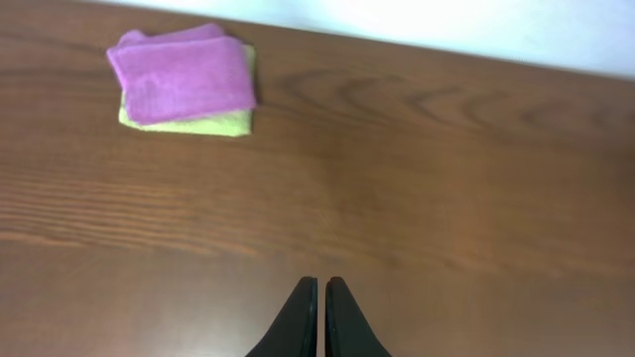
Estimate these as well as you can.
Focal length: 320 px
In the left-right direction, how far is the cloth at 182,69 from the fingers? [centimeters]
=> left by 17.1 cm
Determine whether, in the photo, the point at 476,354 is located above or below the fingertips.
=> below
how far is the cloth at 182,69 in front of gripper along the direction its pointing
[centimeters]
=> 34.4 cm
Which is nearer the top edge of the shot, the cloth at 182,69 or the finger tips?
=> the cloth at 182,69
